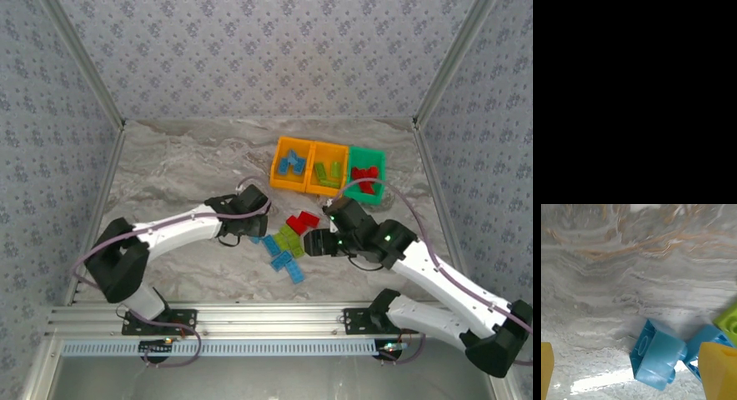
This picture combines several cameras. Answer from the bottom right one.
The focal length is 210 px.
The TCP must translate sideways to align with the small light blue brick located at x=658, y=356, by 0.7 inches to the right.
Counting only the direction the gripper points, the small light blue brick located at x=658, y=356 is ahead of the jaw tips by 0.9 inches.
